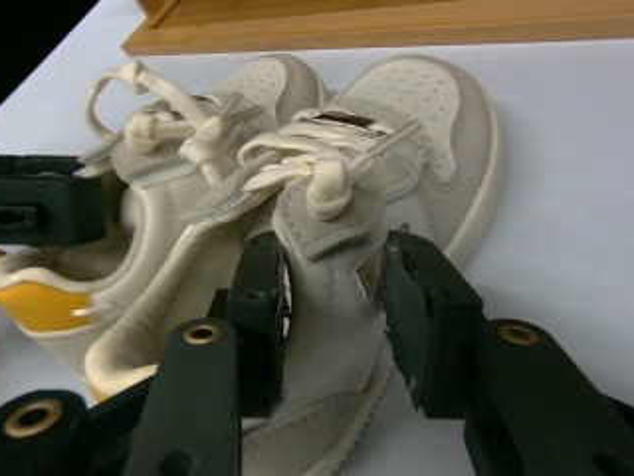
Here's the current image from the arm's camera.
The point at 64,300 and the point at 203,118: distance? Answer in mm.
69 mm
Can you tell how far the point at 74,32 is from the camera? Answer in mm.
450 mm
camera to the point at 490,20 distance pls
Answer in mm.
196 mm
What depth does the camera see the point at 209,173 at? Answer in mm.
129 mm
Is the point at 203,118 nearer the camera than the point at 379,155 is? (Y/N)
N
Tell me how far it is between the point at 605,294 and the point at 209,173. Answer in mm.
124 mm
